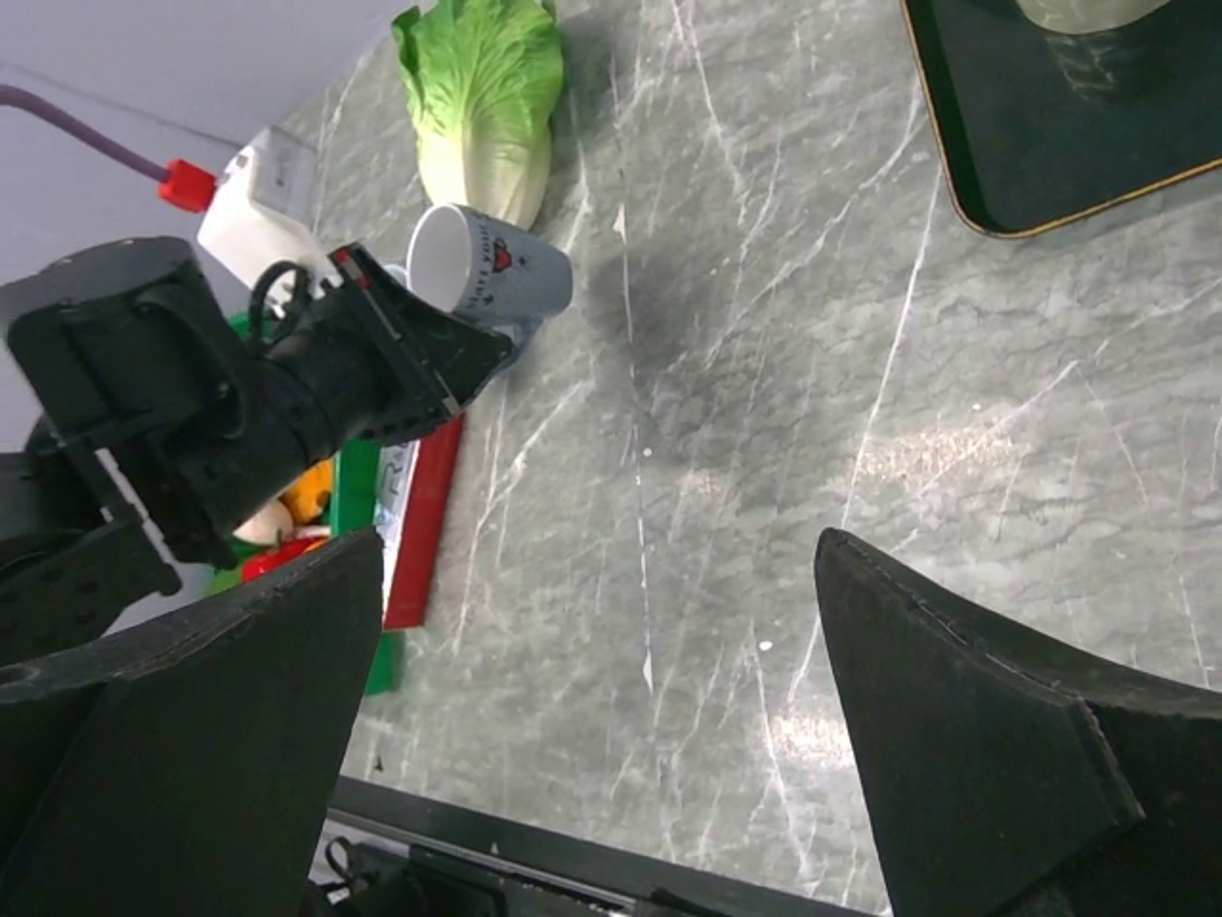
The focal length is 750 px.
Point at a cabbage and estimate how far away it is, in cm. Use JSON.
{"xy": [482, 65], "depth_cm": 49.5}
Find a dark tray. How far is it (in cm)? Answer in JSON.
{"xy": [1058, 128], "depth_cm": 34.6}
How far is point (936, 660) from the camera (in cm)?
9.2
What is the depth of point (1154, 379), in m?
0.32
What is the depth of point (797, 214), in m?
0.43
